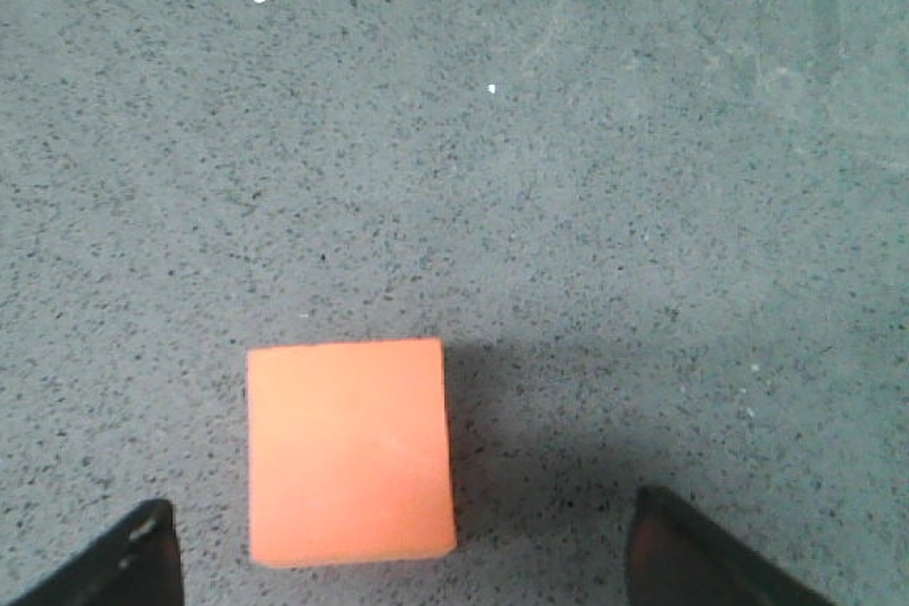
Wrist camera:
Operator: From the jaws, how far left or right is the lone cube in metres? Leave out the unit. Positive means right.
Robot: -0.018
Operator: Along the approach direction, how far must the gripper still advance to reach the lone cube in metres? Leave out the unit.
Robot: 0.101
